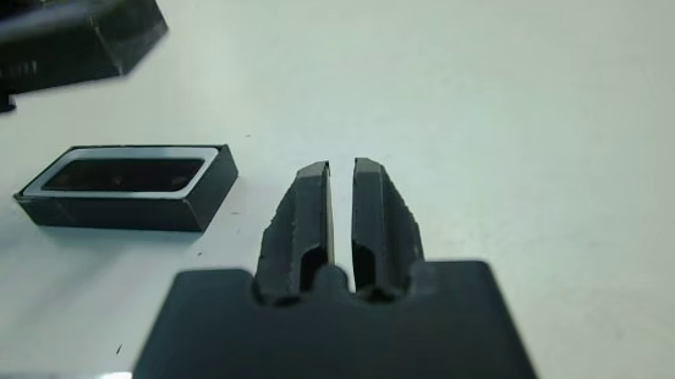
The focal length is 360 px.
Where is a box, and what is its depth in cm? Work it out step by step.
Location: (102, 187)
Opposite edges: (23, 188), (229, 188)
Apparent size = 229 - 23 = 206 px
True size ≈ 10.8 cm
Distance from the camera = focal length * true size / apparent size = 360 * 10.8 / 206 = 18.9 cm
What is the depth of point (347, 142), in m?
0.23
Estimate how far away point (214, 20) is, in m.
0.49
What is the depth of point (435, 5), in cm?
41.9
